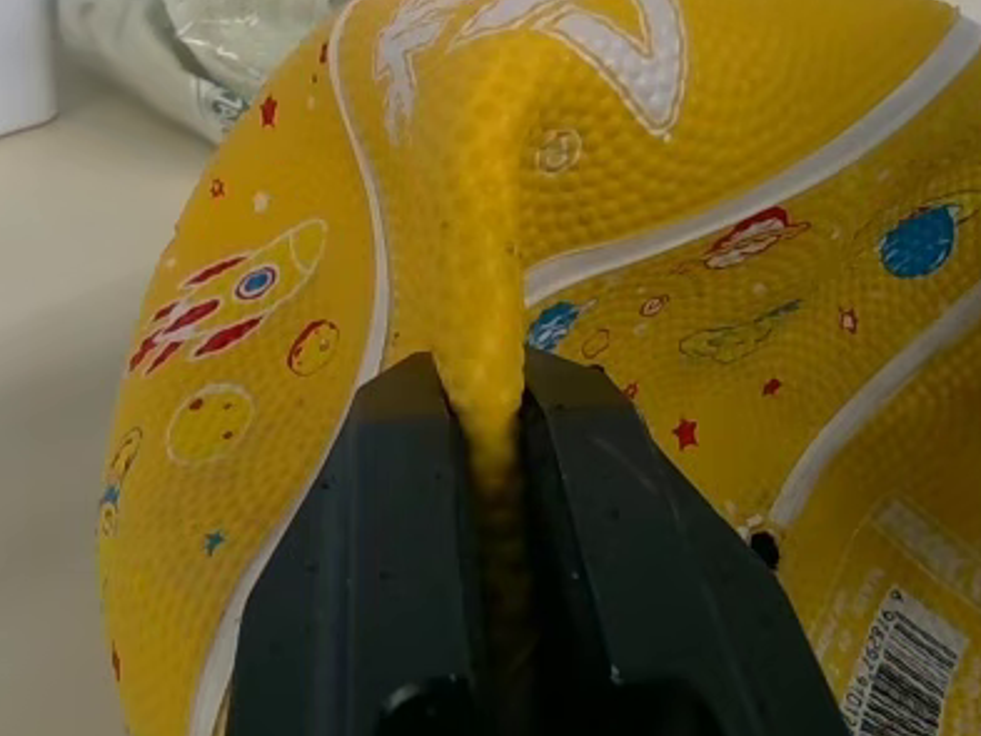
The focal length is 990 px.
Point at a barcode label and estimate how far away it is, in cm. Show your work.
Location: (909, 659)
Edge pixels: (859, 663), (946, 695)
Span in pixels = sqrt((946 - 859)^2 + (695 - 663)^2) = 93 px
Real span: about 1.3 cm
Distance from the camera = focal length * real span / span in pixels = 990 * 1.3 / 93 = 13.8 cm
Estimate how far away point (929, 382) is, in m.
0.152
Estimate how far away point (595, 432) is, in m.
0.074
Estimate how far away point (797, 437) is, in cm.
14.9
